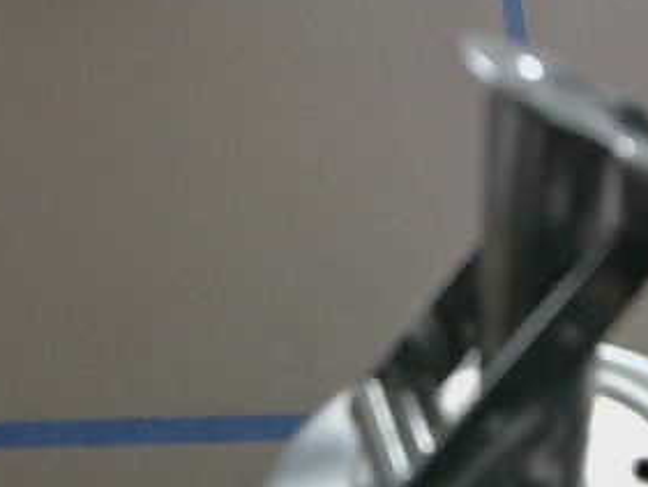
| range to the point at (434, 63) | 49 cm |
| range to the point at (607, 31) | 51 cm |
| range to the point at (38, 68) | 52 cm |
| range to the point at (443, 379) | 21 cm |
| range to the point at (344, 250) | 39 cm |
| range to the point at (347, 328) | 36 cm |
